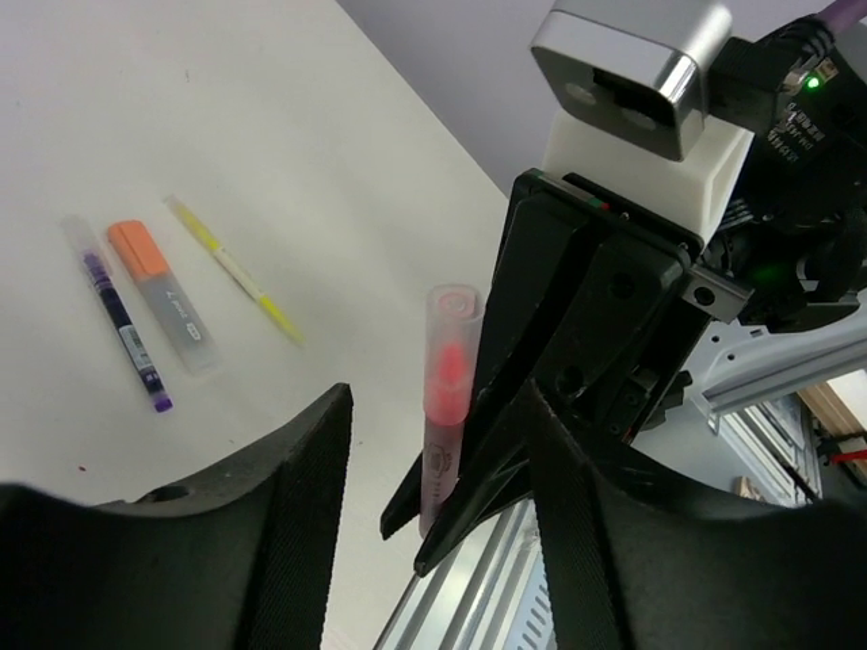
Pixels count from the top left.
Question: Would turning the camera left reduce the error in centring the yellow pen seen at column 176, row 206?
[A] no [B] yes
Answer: B

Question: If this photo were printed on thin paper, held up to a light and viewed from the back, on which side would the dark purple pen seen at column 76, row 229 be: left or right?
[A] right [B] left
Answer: A

